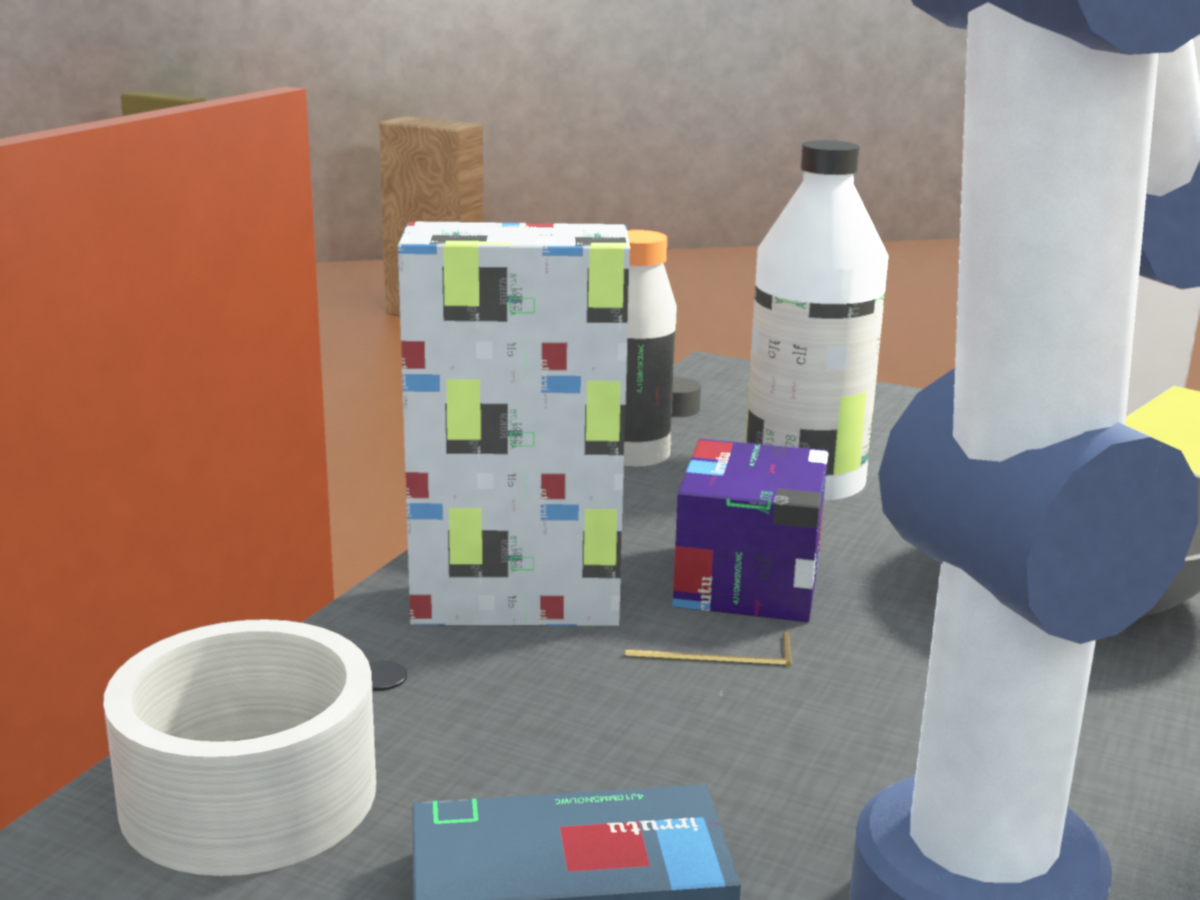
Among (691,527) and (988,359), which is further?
(691,527)

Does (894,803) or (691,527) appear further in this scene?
(691,527)

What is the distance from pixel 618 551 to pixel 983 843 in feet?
0.802

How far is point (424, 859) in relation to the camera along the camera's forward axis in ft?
1.528

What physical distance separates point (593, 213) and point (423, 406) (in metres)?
3.230

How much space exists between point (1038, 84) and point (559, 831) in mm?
281

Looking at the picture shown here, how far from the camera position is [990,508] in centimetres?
39.1

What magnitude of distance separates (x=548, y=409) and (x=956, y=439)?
24.3 cm

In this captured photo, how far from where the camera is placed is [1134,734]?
583 mm

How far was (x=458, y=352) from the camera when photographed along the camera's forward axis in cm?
60.6

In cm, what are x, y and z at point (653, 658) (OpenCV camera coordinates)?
(2.4, 9.2, 63.2)

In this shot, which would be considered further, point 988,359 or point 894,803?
point 894,803

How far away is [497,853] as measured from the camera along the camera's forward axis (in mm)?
469

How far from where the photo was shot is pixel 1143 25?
33.2 centimetres

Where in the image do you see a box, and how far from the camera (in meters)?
(749, 529), 0.653 meters

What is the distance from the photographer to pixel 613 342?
0.606 m

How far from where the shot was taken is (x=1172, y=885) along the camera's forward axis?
49.5cm

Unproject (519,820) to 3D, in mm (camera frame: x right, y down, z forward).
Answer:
(-27, 126, 486)
